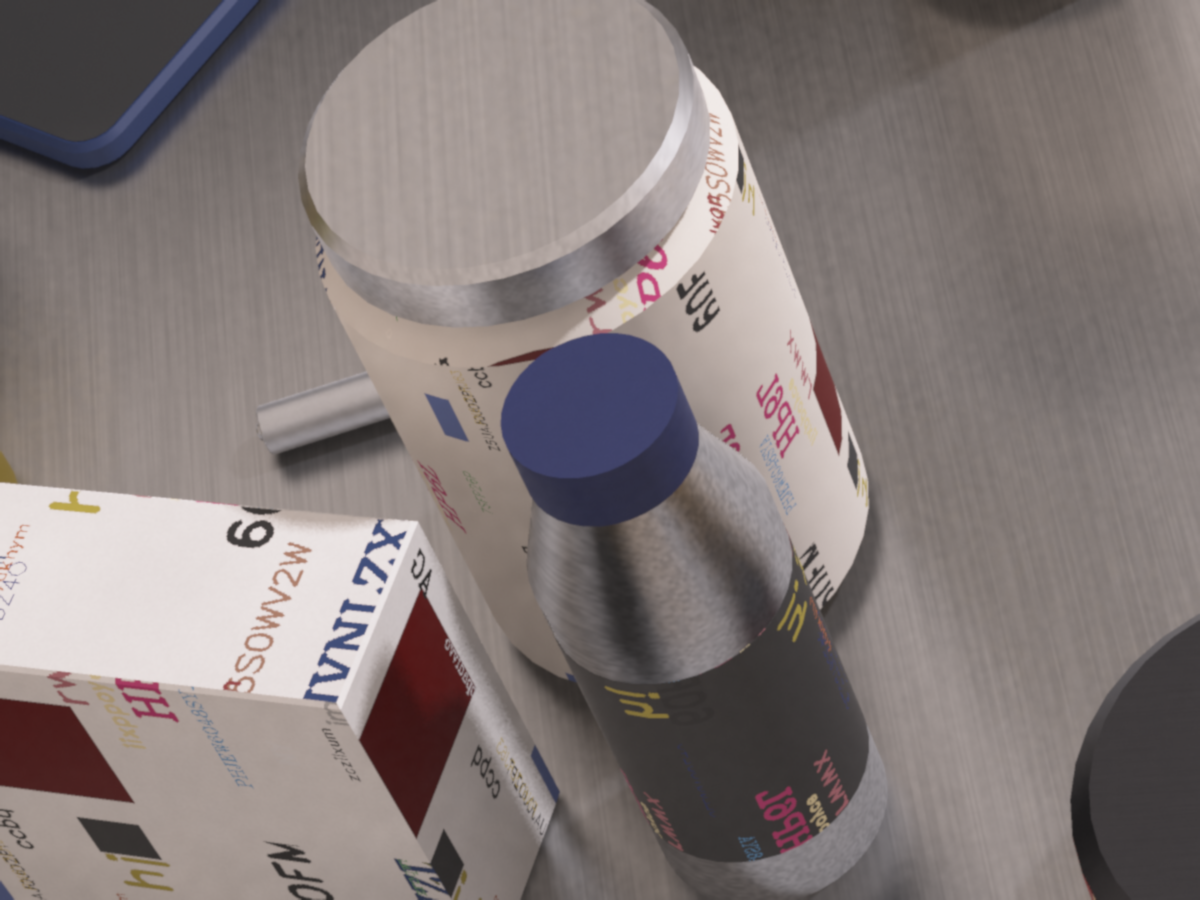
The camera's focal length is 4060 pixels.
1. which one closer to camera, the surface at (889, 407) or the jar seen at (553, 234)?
jar seen at (553, 234)
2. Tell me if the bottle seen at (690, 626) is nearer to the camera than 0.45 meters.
no
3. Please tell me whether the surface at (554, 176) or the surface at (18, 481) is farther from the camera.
surface at (18, 481)
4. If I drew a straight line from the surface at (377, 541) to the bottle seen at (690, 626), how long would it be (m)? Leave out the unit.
0.061
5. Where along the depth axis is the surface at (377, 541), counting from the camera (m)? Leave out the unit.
0.695
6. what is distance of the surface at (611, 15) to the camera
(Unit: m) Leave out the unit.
0.705
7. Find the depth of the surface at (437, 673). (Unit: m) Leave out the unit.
0.708
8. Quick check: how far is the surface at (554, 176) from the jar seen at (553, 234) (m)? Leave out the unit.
0.013
